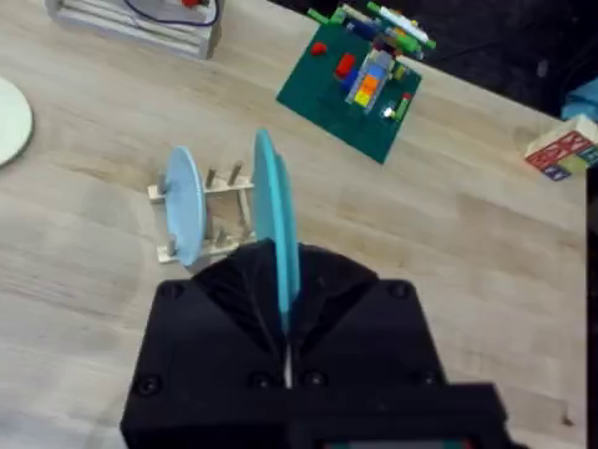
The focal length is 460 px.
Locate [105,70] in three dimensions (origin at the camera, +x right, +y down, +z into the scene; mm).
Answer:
(-223, -177, 514)

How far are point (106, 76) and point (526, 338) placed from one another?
23.58 inches

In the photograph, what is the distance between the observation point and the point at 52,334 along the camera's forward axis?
0.425 meters

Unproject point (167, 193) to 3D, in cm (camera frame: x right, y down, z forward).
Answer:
(-13.9, -3.2, 47.5)

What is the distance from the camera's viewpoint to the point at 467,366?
549mm

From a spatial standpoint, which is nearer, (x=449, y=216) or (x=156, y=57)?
(x=156, y=57)

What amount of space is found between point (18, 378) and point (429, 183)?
0.509 m

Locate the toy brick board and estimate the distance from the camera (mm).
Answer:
(353, 76), 582 mm

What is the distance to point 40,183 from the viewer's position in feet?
1.505

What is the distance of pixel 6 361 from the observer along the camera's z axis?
40.8 cm

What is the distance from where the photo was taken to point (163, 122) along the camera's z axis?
1.698ft

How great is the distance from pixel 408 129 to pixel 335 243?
20.0 centimetres

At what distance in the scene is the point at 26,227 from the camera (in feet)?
1.455

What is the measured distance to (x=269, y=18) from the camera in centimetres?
60.3

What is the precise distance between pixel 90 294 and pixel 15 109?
21.2 cm

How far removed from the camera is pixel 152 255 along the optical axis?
47.4cm

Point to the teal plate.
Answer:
[270, 213]

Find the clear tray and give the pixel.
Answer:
(132, 19)

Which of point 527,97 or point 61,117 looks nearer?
point 61,117

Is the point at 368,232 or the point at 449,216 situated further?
the point at 449,216

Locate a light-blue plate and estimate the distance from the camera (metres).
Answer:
[183, 208], 0.436 metres
